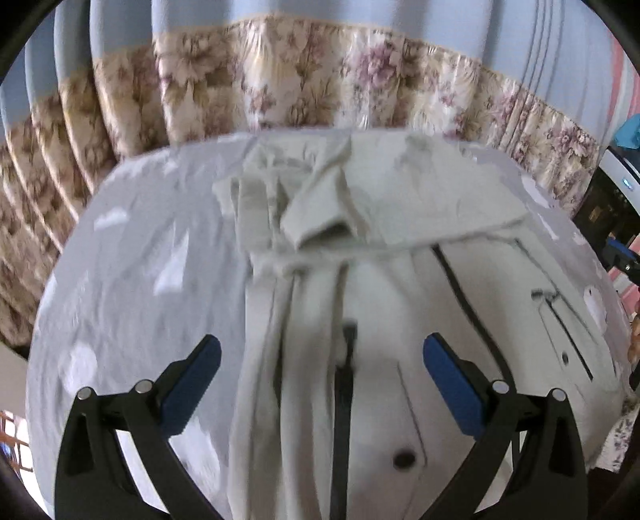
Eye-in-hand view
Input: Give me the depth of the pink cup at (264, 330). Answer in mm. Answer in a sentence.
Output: This image doesn't seem to have a pink cup in it.
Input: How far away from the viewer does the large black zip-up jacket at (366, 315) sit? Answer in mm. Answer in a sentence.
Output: This image doesn't seem to have a large black zip-up jacket in it.
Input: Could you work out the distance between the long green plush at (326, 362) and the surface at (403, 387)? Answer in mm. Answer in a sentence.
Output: I don't see the long green plush anywhere in the frame.
Input: Which one's nearer, the large pale beige jacket at (384, 288) or the surface at (426, 151)? Answer in a sentence.
Output: Pretty sure it's the large pale beige jacket at (384, 288).
Input: Do you have the grey bed sheet in sight?
Output: yes
